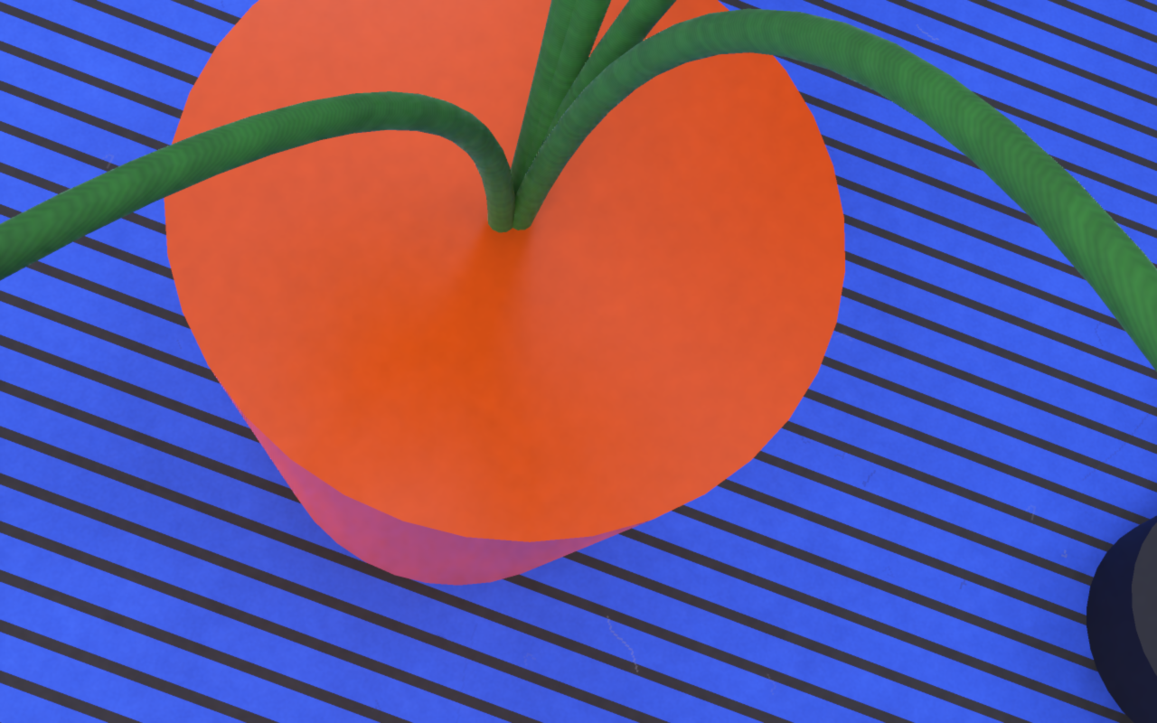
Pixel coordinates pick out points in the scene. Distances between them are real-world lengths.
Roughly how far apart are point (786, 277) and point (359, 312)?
0.062 meters

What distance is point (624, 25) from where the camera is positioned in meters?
0.191

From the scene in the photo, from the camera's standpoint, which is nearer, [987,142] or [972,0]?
[987,142]

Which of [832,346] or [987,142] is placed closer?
[987,142]

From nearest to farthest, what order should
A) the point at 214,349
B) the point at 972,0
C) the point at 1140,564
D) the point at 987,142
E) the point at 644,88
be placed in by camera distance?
the point at 987,142, the point at 214,349, the point at 644,88, the point at 1140,564, the point at 972,0

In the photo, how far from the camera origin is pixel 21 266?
0.450ft

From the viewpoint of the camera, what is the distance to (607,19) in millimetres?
259

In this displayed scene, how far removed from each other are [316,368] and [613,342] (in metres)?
0.042

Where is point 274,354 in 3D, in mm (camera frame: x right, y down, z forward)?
(-41, -1, 231)

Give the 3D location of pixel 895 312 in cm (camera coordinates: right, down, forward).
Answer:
(6.5, -1.0, 35.1)

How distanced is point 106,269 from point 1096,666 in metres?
0.206

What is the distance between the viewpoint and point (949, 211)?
1.186 ft

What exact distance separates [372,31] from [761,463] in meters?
0.126

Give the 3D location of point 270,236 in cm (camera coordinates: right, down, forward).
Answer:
(-4.3, -1.7, 23.7)

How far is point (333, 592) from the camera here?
31.1 cm

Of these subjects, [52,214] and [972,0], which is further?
[972,0]

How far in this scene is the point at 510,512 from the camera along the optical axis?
22.9cm

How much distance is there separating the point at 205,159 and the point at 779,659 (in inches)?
7.85

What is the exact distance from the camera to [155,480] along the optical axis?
1.025 feet

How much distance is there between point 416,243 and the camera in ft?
0.789

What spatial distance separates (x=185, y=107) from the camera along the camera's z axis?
0.242 meters

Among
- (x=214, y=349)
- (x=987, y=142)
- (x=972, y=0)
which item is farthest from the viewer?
(x=972, y=0)

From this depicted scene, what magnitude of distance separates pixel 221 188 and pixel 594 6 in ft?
0.230
